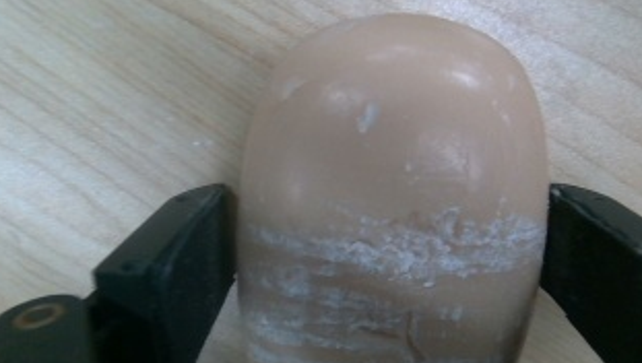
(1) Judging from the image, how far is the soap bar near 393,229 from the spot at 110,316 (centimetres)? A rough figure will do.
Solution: Taking depth into account, the soap bar near 393,229 and the spot at 110,316 are 4 cm apart.
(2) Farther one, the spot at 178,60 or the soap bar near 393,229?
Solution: Ranking the spot at 178,60 and the soap bar near 393,229 by depth, the farther comes out as the spot at 178,60.
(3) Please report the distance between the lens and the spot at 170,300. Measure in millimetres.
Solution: Measured from the camera, the spot at 170,300 is 64 mm away.
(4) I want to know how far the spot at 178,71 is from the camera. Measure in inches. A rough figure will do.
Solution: Looking through the camera, the spot at 178,71 is about 4 in away.
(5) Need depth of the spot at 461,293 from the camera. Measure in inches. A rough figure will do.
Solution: The distance between the lens and the spot at 461,293 is 3 in.
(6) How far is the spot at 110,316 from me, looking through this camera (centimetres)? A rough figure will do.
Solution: The range from the camera to the spot at 110,316 is 6 cm.
